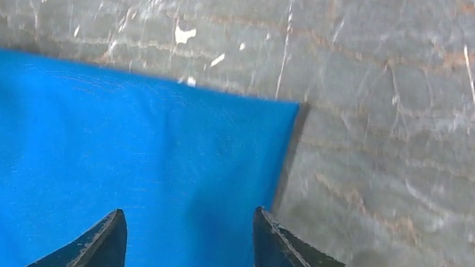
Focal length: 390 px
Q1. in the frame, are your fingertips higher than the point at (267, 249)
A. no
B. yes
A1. B

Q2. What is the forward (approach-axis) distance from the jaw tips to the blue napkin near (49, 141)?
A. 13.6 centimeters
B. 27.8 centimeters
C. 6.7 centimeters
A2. C

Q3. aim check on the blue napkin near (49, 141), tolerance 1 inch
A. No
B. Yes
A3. A

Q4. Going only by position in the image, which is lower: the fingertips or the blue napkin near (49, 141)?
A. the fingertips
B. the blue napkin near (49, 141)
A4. A

